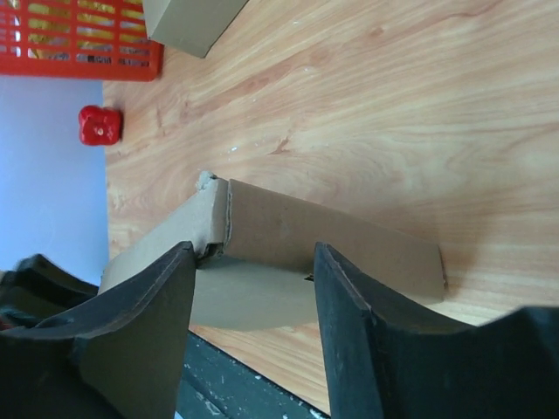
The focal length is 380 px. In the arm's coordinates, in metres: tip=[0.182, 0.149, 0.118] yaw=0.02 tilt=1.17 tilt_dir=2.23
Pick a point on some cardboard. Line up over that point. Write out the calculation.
Cardboard: at (254, 229)
Spot straight below the gripper: (239, 252)
Offset right in the image ≈ 0.008 m
Offset up in the image ≈ 0.010 m
Image right, in the arm's axes = (cos(yaw), sin(yaw)) = (cos(0.02), sin(0.02)) = (1.000, 0.020)
Image up, in the arm's axes = (-sin(yaw), cos(yaw)) = (-0.020, 1.000)
Move = offset right × image right + offset up × image up = 0.008 × (1.000, 0.020) + 0.010 × (-0.020, 1.000) = (0.008, 0.010) m
Goal = tip + move = (0.182, 0.149) + (0.008, 0.010) = (0.190, 0.159) m
Distance to move = √(0.008² + 0.010²) = 0.013 m
Already lined up (within 0.02 m)? 0.013 < 0.02, so yes
